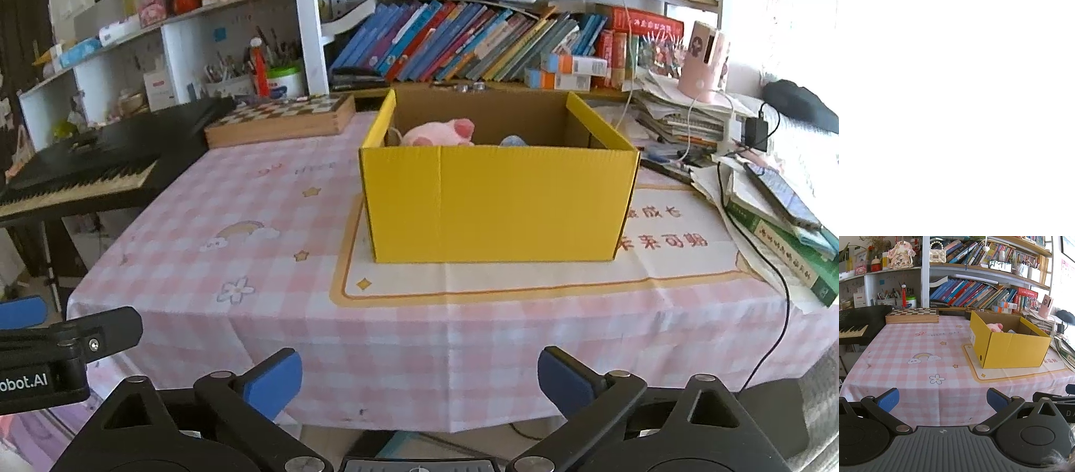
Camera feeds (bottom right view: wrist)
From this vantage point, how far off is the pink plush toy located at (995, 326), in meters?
around 0.441 m

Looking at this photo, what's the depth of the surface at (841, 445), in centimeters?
around 3.2 cm

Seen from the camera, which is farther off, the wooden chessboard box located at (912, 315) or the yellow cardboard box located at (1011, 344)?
the wooden chessboard box

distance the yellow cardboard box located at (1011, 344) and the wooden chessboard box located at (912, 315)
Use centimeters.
around 49.0 cm

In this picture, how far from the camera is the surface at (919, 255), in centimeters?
around 62.6 cm

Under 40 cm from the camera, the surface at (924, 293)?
no

